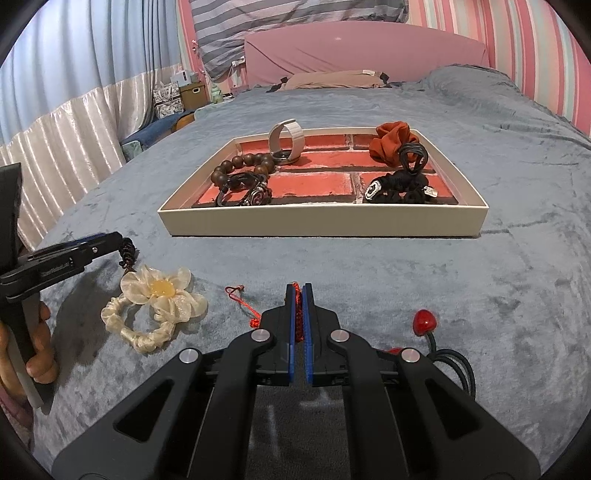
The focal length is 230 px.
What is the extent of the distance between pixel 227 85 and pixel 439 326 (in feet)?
7.456

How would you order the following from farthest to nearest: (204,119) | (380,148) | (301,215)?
(204,119), (380,148), (301,215)

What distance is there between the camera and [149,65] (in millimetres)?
1258

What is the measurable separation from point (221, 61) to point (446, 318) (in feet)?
7.248

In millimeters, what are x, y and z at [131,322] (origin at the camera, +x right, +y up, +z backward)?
(-139, -75, -146)

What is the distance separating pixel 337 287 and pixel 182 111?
2.130m

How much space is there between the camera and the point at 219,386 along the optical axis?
54 mm

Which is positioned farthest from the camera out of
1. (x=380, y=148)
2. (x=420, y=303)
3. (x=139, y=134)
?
(x=139, y=134)

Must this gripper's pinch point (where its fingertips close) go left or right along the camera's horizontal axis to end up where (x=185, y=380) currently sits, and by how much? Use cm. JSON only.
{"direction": "left", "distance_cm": 3.5}

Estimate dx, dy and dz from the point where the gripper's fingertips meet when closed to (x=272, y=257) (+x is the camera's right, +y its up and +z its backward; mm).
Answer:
(-21, 18, -58)

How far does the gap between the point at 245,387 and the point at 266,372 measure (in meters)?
0.012

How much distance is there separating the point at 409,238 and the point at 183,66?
253.6cm

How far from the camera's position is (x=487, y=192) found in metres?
0.225

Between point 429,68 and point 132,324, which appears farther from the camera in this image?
point 429,68

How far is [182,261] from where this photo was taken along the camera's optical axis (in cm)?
19.7

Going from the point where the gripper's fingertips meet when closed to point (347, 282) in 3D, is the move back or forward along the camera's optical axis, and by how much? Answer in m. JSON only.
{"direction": "forward", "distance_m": 0.030}

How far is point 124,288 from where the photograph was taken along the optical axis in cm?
12.8

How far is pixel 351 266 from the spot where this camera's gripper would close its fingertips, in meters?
0.060

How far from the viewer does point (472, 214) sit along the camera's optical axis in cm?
15.7

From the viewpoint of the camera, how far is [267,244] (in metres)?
0.201

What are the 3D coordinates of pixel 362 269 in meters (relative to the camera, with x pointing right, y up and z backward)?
(0.050, -0.026, -0.166)

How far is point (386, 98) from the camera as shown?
2.547 feet

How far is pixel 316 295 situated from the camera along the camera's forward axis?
15.4 cm

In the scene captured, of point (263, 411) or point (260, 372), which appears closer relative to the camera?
point (260, 372)

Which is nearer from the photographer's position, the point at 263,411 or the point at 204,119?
the point at 263,411

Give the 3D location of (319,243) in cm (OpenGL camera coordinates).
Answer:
(2.0, -0.7, -19.4)

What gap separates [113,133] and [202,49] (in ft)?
3.546
